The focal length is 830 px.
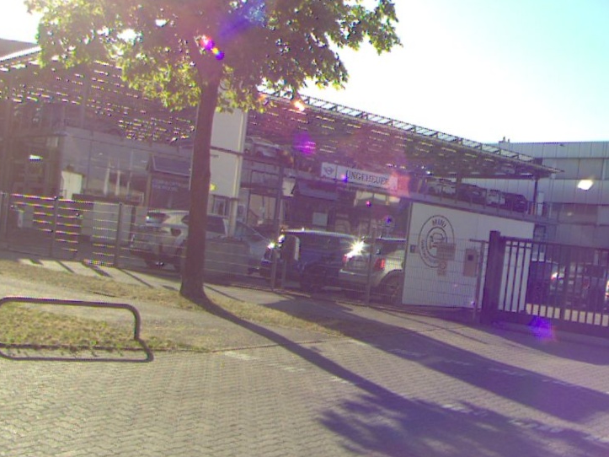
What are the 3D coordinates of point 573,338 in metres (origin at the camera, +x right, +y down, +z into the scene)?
(4.80, 1.88, 14.29)

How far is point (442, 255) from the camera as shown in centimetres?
1544

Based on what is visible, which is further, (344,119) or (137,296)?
(344,119)

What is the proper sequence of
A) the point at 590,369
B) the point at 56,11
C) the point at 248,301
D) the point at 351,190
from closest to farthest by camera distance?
1. the point at 590,369
2. the point at 56,11
3. the point at 248,301
4. the point at 351,190

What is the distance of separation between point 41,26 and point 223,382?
21.1 ft

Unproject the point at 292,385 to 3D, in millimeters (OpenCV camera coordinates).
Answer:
(-96, 1515, 8343)

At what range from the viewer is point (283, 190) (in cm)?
4118

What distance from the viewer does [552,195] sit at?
68521mm

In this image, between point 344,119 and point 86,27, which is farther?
point 344,119

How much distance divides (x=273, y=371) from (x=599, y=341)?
7.59 m

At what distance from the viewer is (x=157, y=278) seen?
19.6 metres

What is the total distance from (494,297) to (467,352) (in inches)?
136

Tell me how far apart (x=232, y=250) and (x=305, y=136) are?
34.1m

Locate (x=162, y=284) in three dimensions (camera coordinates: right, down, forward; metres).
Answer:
(-2.99, 1.19, 18.54)

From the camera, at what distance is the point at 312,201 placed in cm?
4737

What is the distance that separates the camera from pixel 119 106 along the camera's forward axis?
53.5m

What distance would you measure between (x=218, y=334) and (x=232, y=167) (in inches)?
426

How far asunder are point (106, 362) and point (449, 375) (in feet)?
12.4

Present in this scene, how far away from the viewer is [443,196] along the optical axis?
54.2 metres

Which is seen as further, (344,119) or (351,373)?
(344,119)

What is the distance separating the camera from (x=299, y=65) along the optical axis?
15.1 m

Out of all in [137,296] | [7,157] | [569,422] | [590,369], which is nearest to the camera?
[569,422]

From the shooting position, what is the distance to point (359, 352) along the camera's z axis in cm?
1077
